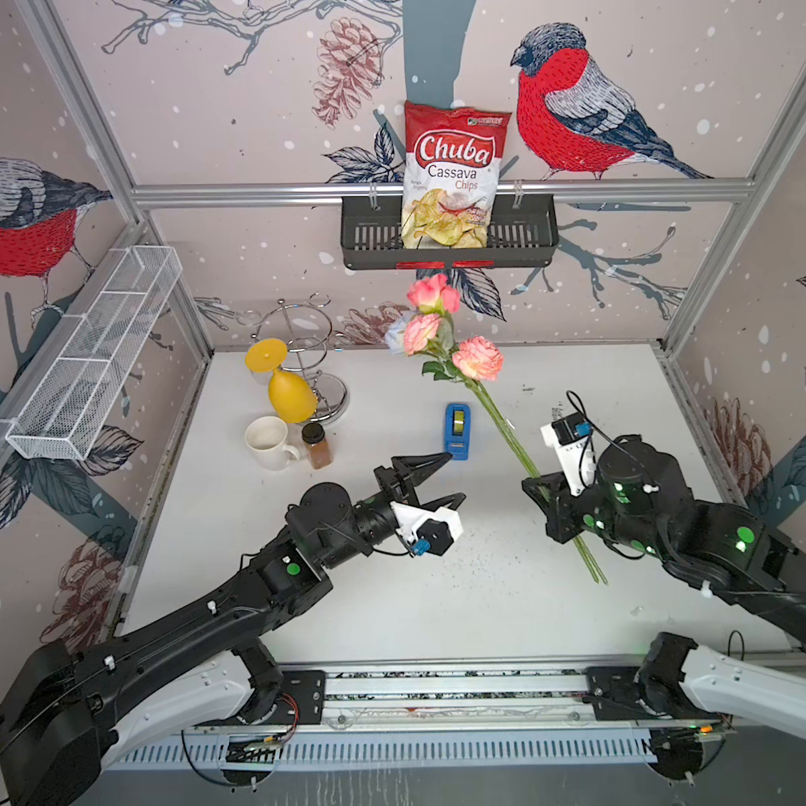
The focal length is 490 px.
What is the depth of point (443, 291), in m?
0.792
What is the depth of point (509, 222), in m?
0.962
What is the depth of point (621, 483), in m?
0.480
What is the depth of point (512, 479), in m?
0.677
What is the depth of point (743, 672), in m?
0.583
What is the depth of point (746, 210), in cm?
97.1
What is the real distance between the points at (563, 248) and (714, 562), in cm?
78.8
